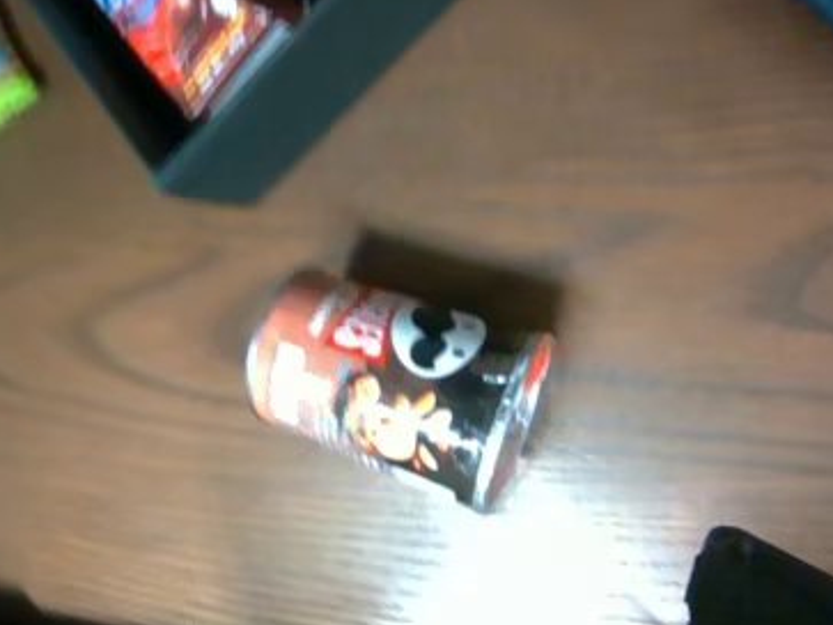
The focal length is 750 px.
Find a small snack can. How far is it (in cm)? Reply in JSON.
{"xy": [384, 373], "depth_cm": 26.8}
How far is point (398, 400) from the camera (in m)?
0.265
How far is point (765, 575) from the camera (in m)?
0.079
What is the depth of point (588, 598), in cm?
30.5
